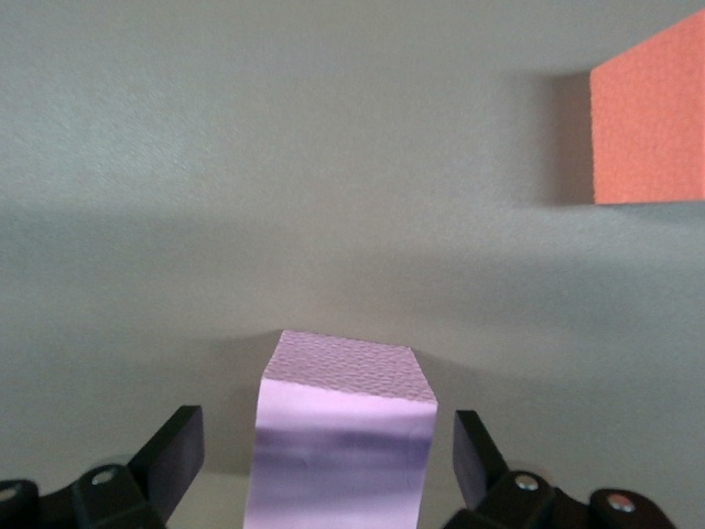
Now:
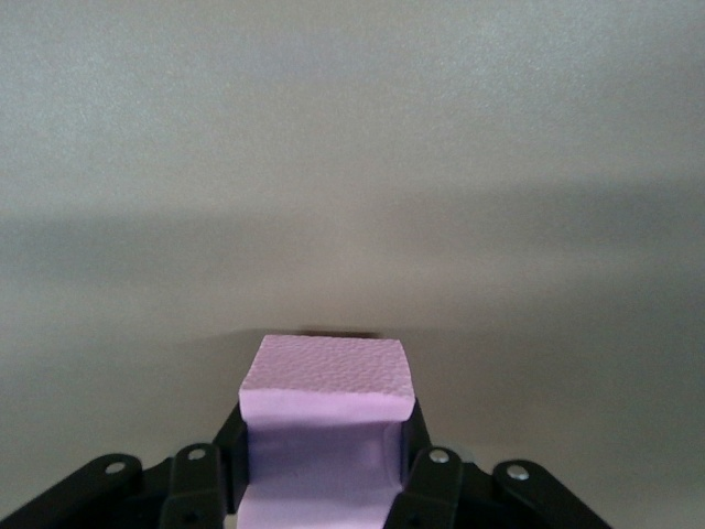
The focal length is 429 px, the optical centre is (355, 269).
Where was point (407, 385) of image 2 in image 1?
moved
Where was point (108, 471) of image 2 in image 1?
on the gripper
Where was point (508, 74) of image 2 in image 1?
[677, 447]
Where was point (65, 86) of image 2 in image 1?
hidden
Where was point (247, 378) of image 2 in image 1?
moved
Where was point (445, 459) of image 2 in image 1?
on the gripper
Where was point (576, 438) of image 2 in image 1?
out of view
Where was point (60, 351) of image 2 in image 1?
out of view
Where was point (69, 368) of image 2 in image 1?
out of view
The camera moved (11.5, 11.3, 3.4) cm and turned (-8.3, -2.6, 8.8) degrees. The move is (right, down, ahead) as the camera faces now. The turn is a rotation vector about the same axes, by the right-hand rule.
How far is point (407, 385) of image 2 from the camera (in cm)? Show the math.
Same point in image 1: it moved, so can't triangulate
Estimated depth ~ 14.3 cm
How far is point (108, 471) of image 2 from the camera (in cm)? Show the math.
Same point in image 1: it moves with the camera, so can't triangulate
Estimated depth ~ 10.4 cm
